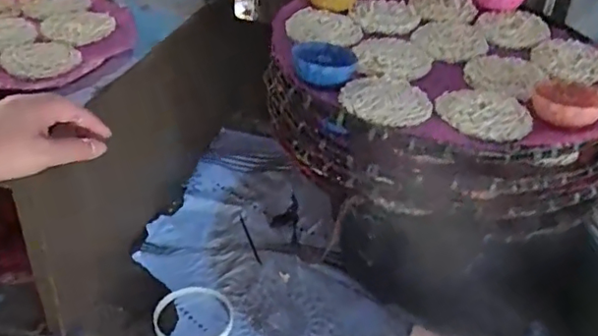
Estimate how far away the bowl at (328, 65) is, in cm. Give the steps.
Edge pixels: (293, 63), (357, 63)
True size ≈ 6.0 cm
Size in the image = 357 − 293 = 64 px
Focal length ≈ 580 px
Distance from the camera = focal length × true size ÷ size in the image = 580 × 6.0 ÷ 64 = 54.4 cm
